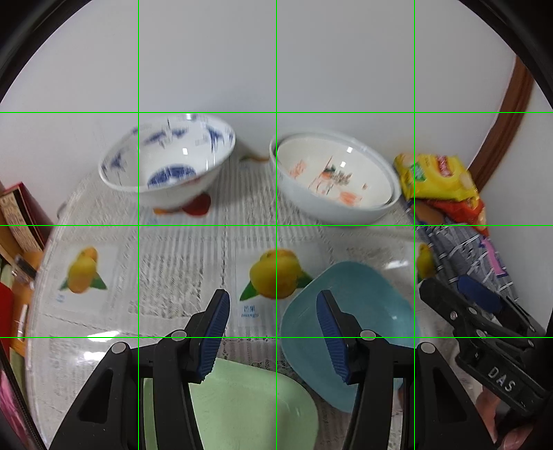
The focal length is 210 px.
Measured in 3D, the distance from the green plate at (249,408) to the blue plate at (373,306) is 16.8 centimeters.
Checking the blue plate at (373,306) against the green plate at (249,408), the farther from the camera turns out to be the blue plate.
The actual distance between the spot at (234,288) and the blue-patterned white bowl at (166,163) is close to 22.4 centimeters.
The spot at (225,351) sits 17.7 centimeters from the camera.
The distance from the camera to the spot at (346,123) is 32.7 centimeters.
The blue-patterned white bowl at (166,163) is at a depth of 28.6 centimeters.
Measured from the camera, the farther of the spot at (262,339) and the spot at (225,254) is the spot at (225,254).
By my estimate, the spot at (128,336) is 16.2 centimeters from the camera.
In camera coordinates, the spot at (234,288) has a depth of 21.1 centimeters.
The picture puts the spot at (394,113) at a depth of 30.8 centimeters.
